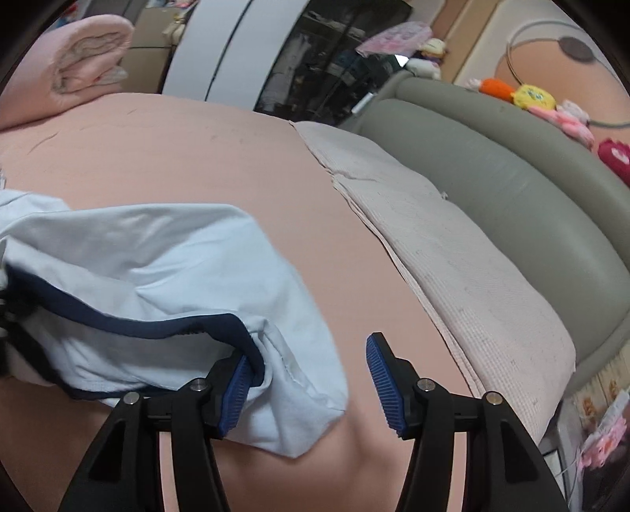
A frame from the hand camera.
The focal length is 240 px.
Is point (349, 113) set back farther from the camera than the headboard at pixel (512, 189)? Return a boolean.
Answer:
true
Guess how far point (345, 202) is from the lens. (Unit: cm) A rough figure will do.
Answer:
Close to 48 cm.
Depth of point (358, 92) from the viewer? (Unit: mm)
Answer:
It's about 1581 mm away.
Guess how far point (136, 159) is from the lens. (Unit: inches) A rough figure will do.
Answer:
It's 12 in away.
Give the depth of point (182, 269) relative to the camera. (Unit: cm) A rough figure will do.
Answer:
The depth is 14 cm.
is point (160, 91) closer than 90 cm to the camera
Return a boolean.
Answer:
false
